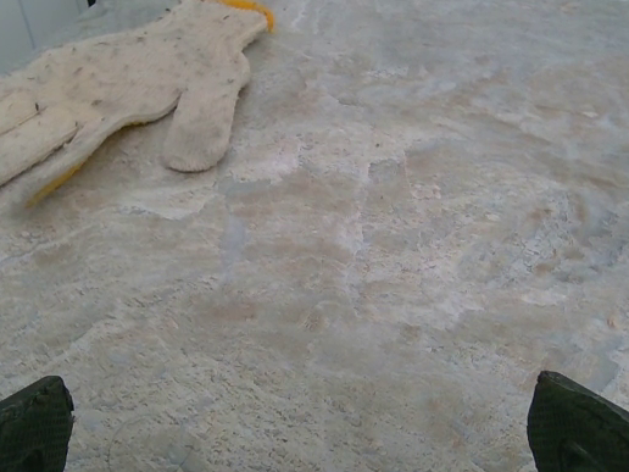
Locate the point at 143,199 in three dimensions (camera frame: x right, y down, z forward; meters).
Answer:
(-0.076, -0.016, 0.209)

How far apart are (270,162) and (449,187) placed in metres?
0.086

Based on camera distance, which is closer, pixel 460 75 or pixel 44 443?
pixel 44 443

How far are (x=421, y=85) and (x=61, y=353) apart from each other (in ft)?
0.797

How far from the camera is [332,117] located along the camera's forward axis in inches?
10.39

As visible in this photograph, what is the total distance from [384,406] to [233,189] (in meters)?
0.117

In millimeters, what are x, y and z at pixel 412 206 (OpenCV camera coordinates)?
(44, -13, 215)

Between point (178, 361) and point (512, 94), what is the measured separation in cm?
25.0

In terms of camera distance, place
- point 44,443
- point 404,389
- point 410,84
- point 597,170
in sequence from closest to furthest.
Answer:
point 44,443, point 404,389, point 597,170, point 410,84

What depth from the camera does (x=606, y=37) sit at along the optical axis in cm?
36.3

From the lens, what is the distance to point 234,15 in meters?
0.321

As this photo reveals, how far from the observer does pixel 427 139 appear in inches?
9.98

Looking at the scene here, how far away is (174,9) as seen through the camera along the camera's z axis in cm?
32.5

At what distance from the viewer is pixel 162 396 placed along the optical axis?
5.74 inches

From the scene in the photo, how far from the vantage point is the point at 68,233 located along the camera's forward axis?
0.631 feet

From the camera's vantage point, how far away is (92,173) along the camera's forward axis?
22.0 cm

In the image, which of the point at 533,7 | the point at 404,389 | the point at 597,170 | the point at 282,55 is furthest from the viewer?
the point at 533,7

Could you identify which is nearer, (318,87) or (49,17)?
(318,87)

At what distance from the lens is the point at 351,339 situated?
0.165 m

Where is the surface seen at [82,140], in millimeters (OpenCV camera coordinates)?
(-100, -41, 200)

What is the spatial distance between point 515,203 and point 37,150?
223 millimetres

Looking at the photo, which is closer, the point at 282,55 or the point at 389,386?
the point at 389,386

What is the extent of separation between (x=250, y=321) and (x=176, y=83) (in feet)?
0.520
